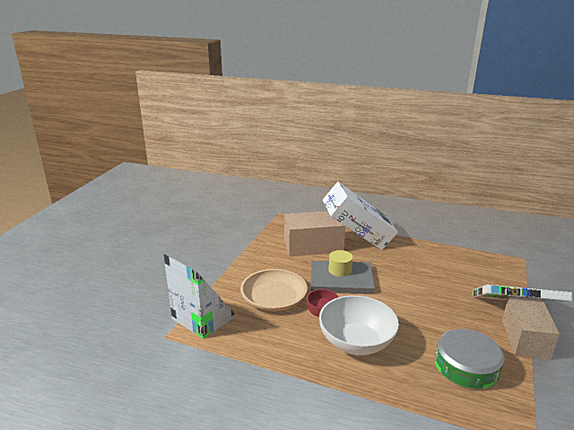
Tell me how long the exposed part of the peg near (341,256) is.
approximately 1 in
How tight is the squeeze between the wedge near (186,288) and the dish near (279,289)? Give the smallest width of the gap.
approximately 1 in
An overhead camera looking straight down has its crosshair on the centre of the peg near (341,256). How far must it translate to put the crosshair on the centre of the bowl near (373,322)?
approximately 7 in
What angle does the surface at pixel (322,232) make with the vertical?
approximately 1 degree
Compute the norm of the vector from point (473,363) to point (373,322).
approximately 6 in
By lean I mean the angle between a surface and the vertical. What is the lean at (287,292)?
approximately 90 degrees
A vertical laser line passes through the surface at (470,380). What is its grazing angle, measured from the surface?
approximately 0 degrees
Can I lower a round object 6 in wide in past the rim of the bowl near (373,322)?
no
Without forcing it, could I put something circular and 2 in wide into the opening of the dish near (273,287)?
yes
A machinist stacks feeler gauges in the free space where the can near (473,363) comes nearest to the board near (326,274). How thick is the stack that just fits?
approximately 6 in
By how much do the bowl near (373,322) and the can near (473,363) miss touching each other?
approximately 2 in
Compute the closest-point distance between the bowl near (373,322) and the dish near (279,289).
approximately 2 in
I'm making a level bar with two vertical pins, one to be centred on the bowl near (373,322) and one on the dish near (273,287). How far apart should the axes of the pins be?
approximately 7 in
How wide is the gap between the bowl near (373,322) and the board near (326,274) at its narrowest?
approximately 3 in
